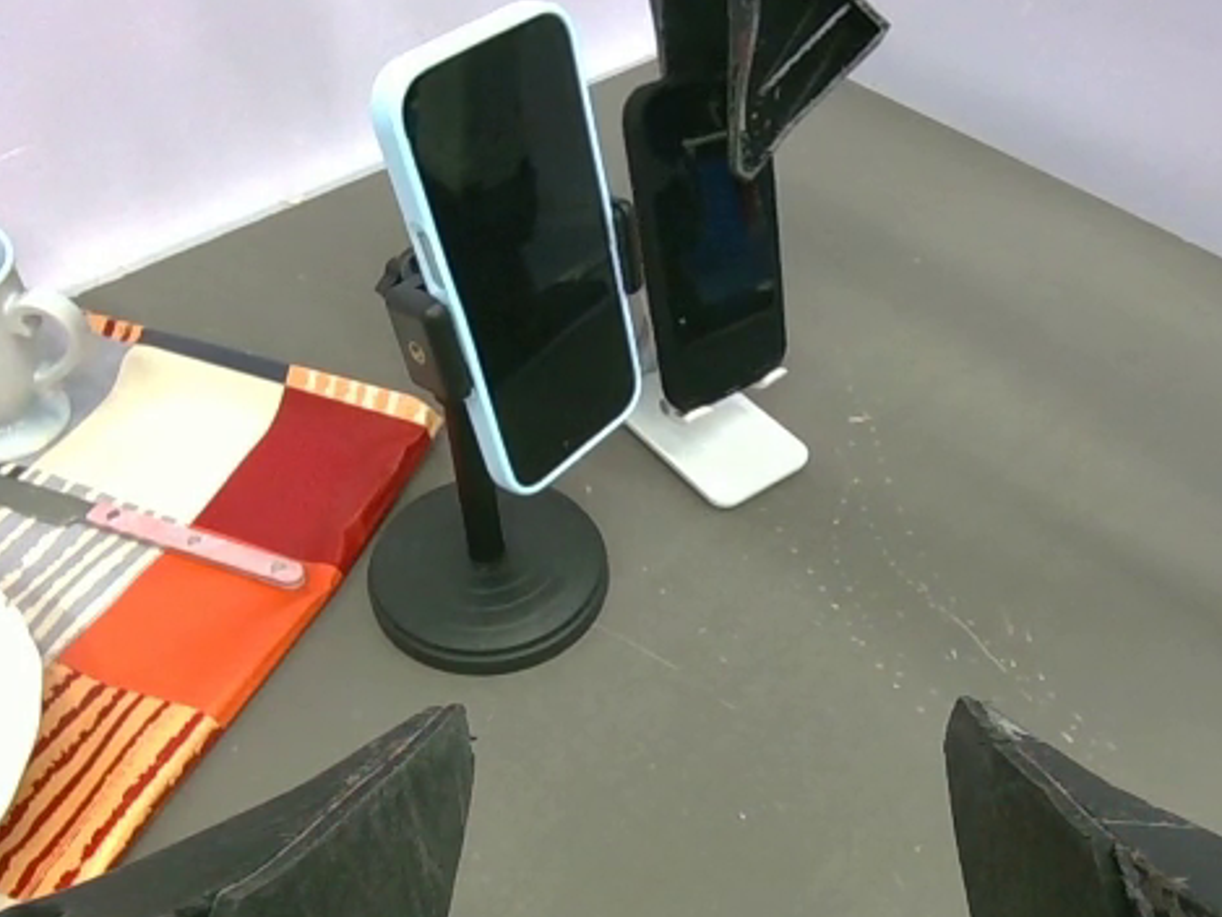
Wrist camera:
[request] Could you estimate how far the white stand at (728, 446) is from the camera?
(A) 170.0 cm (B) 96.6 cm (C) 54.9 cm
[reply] (C)
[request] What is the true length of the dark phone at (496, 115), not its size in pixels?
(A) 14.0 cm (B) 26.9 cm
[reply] (A)
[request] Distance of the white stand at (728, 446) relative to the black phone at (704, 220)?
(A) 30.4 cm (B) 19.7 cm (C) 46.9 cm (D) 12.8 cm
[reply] (D)
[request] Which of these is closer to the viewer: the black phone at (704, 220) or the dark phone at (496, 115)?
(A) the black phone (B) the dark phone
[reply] (B)
